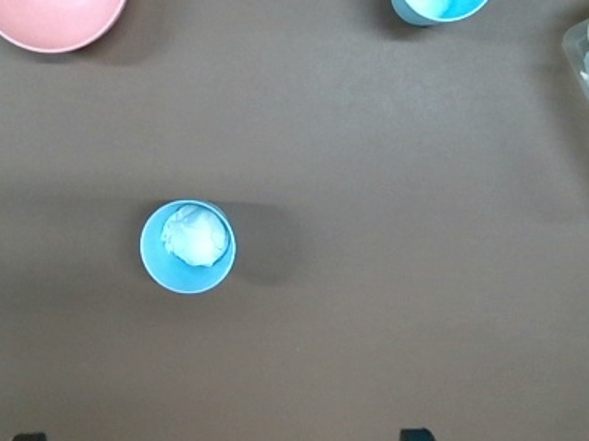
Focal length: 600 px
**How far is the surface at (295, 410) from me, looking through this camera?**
58.5 cm

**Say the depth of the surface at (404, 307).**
57.1 cm

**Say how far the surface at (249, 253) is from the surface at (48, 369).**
23.0 cm

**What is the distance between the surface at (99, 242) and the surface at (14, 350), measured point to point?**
14.0 cm

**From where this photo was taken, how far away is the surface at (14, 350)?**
56.9 cm

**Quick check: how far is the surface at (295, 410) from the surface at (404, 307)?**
14.8 cm

